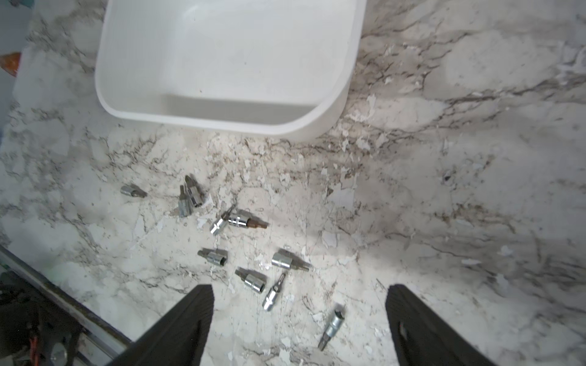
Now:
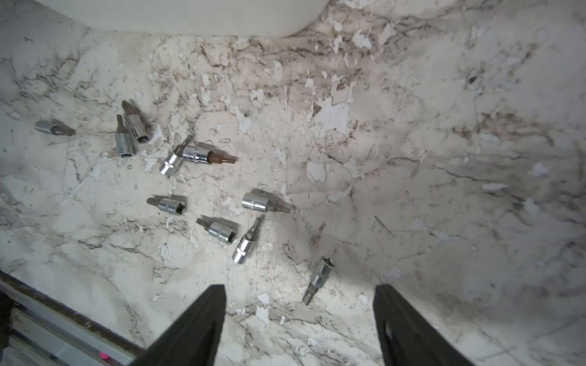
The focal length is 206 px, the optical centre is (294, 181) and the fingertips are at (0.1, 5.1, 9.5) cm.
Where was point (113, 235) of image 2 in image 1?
[168, 277]
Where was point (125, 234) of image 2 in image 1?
[177, 278]
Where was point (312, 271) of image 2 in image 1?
[326, 321]
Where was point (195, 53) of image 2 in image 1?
[240, 144]
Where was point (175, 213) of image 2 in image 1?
[219, 265]
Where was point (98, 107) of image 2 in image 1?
[166, 177]
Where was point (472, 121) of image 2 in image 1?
[449, 209]
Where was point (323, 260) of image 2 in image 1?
[334, 313]
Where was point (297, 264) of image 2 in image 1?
[314, 314]
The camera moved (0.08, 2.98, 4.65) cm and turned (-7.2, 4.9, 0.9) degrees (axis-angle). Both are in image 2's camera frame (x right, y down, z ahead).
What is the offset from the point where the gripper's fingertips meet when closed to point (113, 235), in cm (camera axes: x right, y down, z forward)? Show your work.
Same point in image 1: (168, 277)
Lens distortion: small
Corrected for the turn = (168, 277) rotated by (7.2, -4.9, -0.9) degrees = (151, 254)
Shift in x = 151 - 113 = 38 px
Pixels from centre = 151 - 294 = -143 px
Depth = (focal length * move right - pixels from centre * move ahead) / shift = (206 * 0.08 - (-143) * 4.65) / 38 = (16.48 - (-664.95)) / 38 = 681.43 / 38 = 17.9 cm
Right of the camera: about -15.8 cm
Down from the camera: about 4.4 cm
From the fingertips = (right, down, depth) - fingertips = (-15.8, 4.4, 17.9) - (0.1, 5.1, 9.5) = (-15.9, -0.7, 8.4) cm
Between the fingers? no
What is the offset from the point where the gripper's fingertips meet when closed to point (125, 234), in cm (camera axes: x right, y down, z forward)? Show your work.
Same point in image 1: (177, 278)
Lens distortion: small
Corrected for the turn = (177, 278) rotated by (7.2, -4.9, -0.9) degrees = (161, 254)
Shift in x = 161 - 125 = 36 px
Pixels from centre = 161 - 294 = -133 px
Depth = (focal length * move right - pixels from centre * move ahead) / shift = (206 * 0.08 - (-133) * 4.65) / 36 = (16.48 - (-618.45)) / 36 = 634.93 / 36 = 17.6 cm
Right of the camera: about -14.5 cm
Down from the camera: about 4.3 cm
From the fingertips = (right, down, depth) - fingertips = (-14.5, 4.3, 17.6) - (0.1, 5.1, 9.5) = (-14.6, -0.8, 8.1) cm
Between the fingers? no
